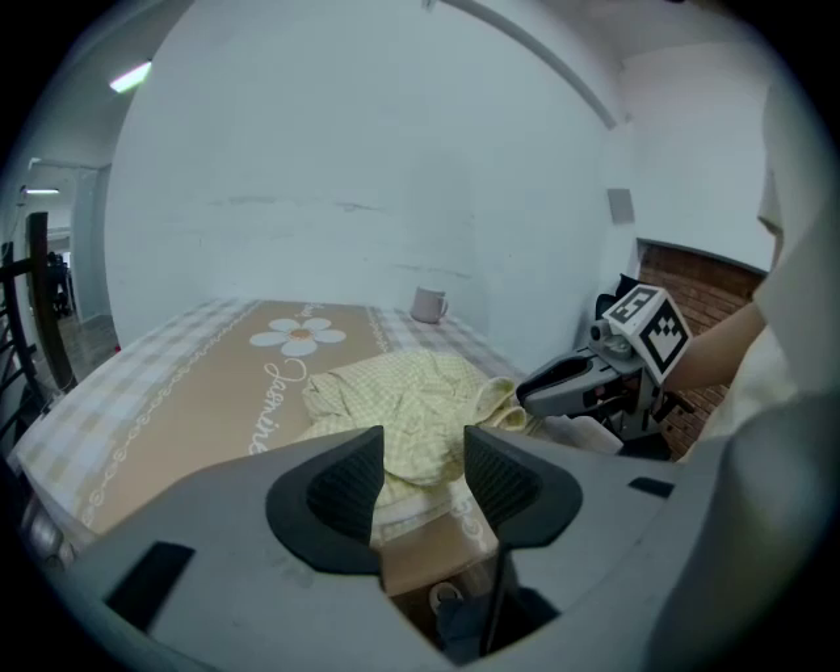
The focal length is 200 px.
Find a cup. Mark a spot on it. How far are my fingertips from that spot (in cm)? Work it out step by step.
Where the fingertips would meet: pixel (437, 424), depth ≈ 11.0 cm
Cup: pixel (429, 306), depth ≈ 53.0 cm
Ahead = object depth - fingertip depth = 53.0 - 11.0 = 42.0 cm
Right of the fingertips ≈ 0.9 cm
Down from the fingertips ≈ -12.6 cm
Total distance = sqrt(ahead^2 + right^2 + down^2) = sqrt(42.0^2 + 0.9^2 + (-12.6)^2) = 43.9 cm
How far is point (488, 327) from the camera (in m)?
0.79
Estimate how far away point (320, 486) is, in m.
0.05
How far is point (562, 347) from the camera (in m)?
1.05
